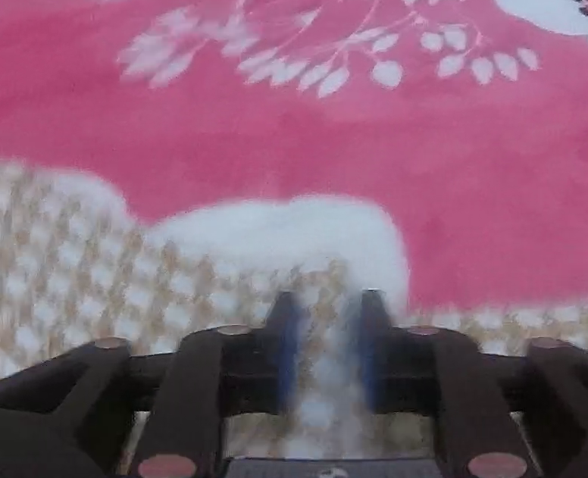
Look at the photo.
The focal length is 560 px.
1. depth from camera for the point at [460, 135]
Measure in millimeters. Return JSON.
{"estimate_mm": 225}
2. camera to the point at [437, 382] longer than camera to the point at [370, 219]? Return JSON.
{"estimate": false}
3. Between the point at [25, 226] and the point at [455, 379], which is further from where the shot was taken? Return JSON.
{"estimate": "point at [25, 226]"}
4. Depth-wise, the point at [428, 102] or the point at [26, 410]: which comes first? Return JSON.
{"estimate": "point at [26, 410]"}
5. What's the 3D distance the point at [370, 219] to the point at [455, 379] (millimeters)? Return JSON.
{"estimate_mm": 118}
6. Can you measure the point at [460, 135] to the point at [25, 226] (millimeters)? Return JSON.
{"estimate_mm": 171}
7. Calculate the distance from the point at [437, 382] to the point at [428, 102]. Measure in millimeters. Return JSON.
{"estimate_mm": 180}
